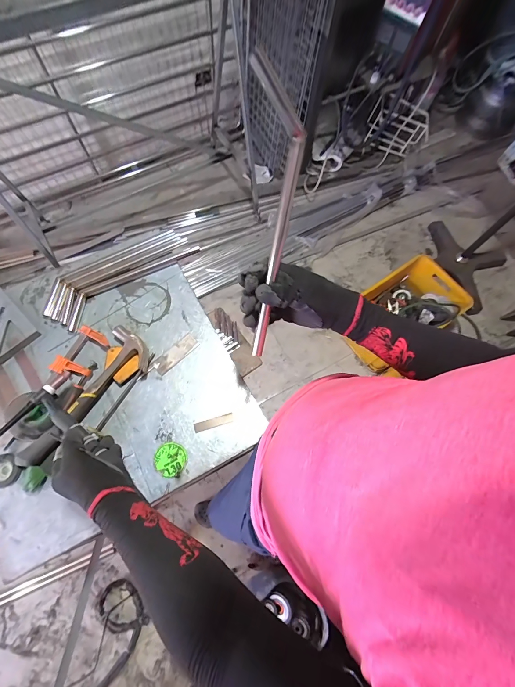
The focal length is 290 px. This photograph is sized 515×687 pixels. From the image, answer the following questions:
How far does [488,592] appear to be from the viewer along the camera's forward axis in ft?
0.483

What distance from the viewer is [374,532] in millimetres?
217

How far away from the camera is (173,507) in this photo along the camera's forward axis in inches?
50.53

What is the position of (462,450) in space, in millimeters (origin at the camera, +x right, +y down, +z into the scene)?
(146, 78, 207)

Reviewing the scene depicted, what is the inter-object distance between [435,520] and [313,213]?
6.727 ft

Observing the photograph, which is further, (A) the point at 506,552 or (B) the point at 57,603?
(B) the point at 57,603

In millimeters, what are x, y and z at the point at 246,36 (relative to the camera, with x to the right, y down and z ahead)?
(-64, -1691, 1719)

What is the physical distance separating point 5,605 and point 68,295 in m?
1.462

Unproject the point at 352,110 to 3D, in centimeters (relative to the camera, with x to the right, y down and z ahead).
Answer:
(58.1, -142.7, 190.9)

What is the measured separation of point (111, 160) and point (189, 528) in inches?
90.44

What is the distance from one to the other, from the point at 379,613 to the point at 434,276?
6.120 feet

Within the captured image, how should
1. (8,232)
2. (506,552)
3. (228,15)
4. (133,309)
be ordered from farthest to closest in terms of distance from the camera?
(8,232)
(228,15)
(133,309)
(506,552)

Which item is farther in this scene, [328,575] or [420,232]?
[420,232]

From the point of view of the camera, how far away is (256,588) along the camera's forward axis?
1107 mm

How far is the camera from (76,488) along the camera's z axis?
0.410 meters

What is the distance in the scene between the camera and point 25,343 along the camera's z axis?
2.098 ft

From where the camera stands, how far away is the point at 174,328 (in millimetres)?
671

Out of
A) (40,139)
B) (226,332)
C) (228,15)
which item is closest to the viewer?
(226,332)

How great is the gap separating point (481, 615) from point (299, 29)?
195.0 centimetres

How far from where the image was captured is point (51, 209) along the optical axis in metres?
1.857

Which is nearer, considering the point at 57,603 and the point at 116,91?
the point at 57,603

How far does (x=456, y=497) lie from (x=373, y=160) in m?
2.543

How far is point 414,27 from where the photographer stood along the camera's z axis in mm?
1446
